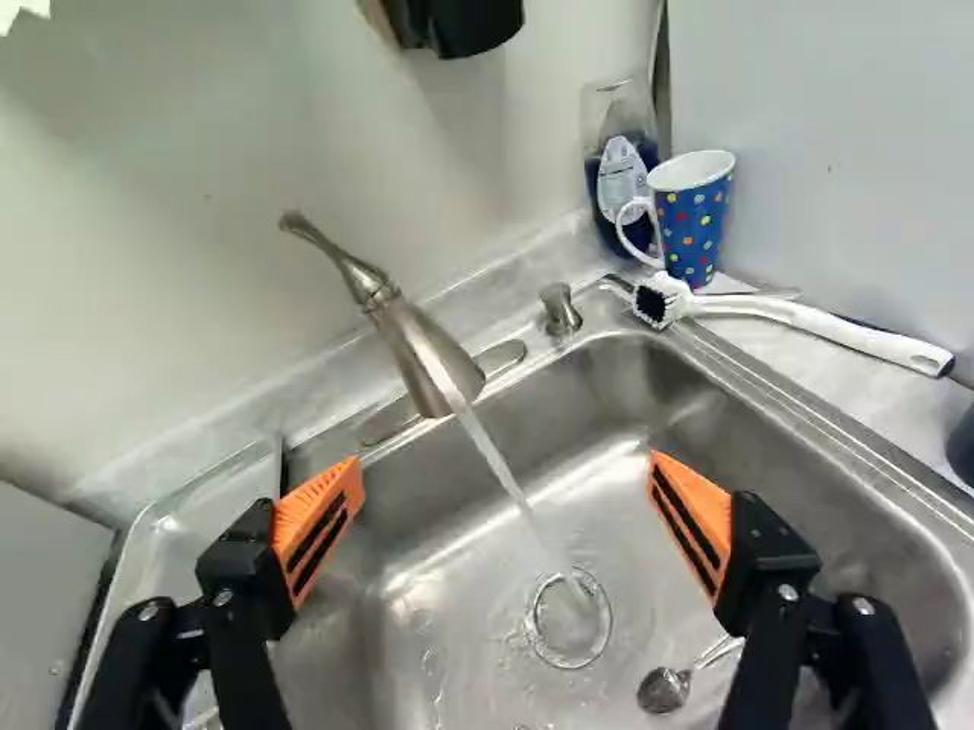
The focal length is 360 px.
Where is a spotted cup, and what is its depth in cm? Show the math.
Location: (693, 230)
Edge pixels: (630, 202), (723, 222)
Span in the image = sqrt((723 - 630)^2 + (222 - 202)^2) = 95 px
Actual span ≈ 10.6 cm
Distance = focal length * actual span / span in the image = 360 * 10.6 / 95 = 40.2 cm
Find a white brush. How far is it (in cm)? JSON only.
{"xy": [790, 318], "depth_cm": 37.9}
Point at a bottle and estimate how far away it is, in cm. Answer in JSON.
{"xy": [615, 171], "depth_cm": 44.5}
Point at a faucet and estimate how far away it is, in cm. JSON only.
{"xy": [408, 349], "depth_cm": 24.3}
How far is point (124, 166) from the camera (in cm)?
33.0
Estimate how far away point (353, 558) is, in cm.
50.5
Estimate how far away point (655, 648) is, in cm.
41.9
